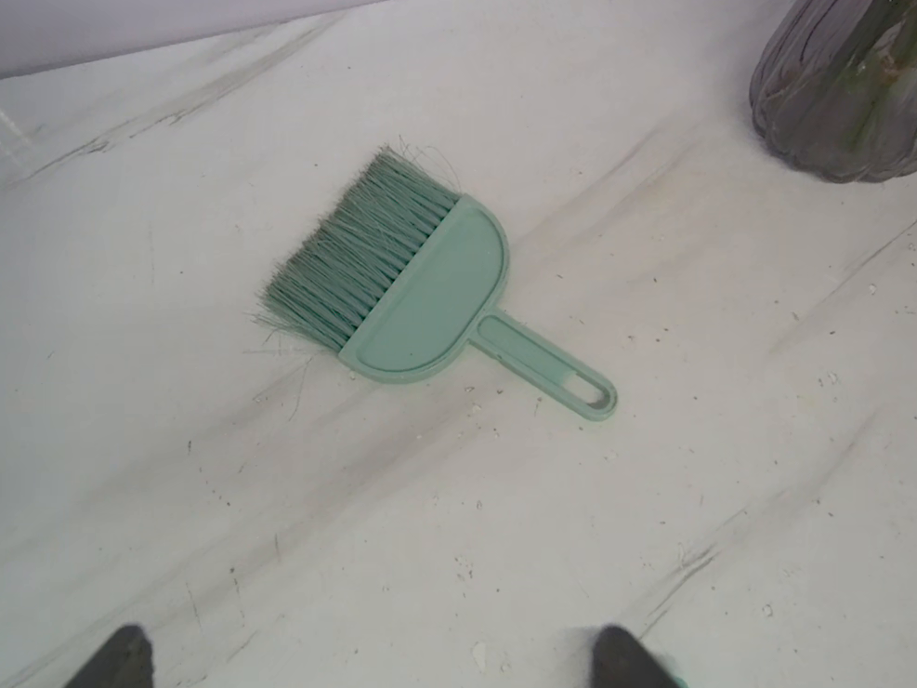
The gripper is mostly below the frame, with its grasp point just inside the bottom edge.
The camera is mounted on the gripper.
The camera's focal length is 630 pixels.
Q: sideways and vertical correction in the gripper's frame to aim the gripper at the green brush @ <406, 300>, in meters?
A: Right by 0.016 meters and down by 0.068 meters
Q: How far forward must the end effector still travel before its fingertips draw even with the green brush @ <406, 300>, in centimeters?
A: 25.6 centimeters
